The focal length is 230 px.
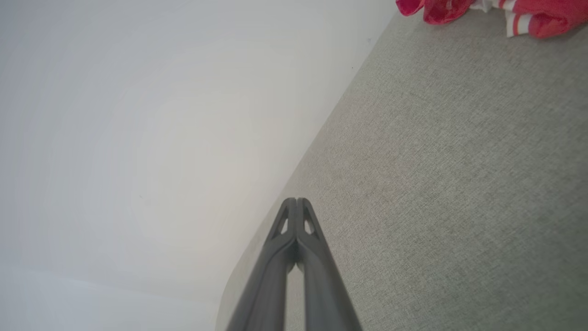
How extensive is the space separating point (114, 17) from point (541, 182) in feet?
1.861

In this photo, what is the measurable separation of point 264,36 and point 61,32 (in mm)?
351

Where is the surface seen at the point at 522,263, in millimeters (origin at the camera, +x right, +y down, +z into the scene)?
(113, 48, 107)

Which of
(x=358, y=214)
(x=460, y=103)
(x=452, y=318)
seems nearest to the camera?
(x=452, y=318)

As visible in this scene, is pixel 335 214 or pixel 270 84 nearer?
pixel 335 214

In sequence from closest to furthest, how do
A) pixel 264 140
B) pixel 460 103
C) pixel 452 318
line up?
pixel 452 318 → pixel 460 103 → pixel 264 140

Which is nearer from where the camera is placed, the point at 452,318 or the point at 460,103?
the point at 452,318

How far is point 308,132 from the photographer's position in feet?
1.997

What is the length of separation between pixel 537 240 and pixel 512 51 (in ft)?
0.403

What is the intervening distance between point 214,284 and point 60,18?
36.38 inches

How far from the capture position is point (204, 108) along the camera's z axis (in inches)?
19.72

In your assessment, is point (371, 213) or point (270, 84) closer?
point (371, 213)

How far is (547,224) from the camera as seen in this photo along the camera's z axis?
0.103 m

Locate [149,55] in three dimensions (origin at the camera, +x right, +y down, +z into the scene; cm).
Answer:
(-26.9, -20.6, 41.6)

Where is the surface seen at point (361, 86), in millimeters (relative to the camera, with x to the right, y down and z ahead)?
(97, -112, 321)

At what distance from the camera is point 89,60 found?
15.62 inches

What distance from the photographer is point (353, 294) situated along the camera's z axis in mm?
193

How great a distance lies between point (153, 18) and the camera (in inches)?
15.06

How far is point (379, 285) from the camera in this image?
17.5cm

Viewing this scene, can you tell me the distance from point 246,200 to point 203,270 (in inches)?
14.84

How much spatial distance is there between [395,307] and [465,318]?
0.046 m

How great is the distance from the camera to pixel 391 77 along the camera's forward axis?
25.9 cm

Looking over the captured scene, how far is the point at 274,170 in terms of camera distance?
0.656 m
